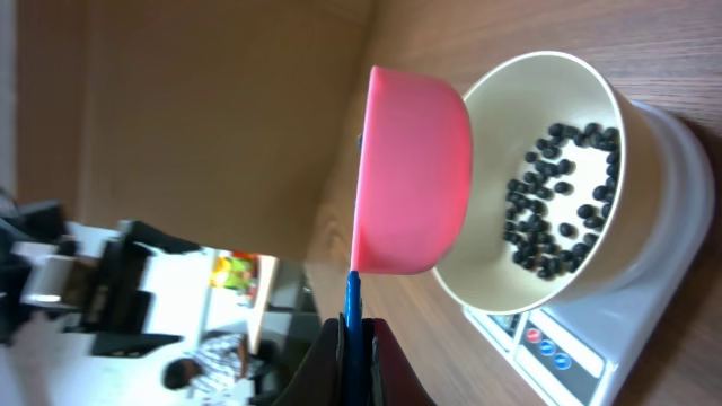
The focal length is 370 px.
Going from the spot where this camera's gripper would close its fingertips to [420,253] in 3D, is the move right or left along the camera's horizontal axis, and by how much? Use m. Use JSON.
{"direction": "right", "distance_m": 0.018}

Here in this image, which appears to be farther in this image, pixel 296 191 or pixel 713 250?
pixel 296 191

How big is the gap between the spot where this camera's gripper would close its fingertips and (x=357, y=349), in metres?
0.015

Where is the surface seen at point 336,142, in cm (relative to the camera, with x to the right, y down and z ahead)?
(-5.5, -15.9, 97.8)

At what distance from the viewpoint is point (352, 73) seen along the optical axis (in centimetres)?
92.6

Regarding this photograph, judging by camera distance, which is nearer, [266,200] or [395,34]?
[395,34]

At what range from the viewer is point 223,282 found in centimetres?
248.8

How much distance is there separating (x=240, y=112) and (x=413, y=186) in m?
0.881

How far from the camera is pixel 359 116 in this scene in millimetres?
847

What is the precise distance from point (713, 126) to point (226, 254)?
262.9 centimetres

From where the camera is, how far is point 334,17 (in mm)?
876

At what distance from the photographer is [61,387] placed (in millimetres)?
2503

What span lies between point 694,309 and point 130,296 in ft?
1.541

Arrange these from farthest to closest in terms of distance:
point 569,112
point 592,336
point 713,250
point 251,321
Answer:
point 251,321 > point 569,112 > point 592,336 > point 713,250

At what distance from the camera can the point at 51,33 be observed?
0.764m

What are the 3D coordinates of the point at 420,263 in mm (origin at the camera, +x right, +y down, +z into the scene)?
(19, 18, 108)

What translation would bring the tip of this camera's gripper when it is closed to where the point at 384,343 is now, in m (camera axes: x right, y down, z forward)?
(0.006, -0.005, -0.019)

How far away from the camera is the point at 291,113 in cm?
92.7

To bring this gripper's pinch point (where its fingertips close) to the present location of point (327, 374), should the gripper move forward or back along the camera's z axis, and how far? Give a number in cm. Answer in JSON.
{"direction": "back", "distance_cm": 3.1}

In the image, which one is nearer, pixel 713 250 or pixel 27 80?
pixel 713 250

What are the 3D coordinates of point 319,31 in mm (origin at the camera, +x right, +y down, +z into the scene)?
(-90, -413, 878)

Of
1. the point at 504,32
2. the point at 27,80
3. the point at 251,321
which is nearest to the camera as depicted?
the point at 504,32

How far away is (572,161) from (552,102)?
46 mm

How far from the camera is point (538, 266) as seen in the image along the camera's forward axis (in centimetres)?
26.4

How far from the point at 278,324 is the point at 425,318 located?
93.56 inches

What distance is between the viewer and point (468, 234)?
305 mm

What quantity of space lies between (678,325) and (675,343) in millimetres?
11
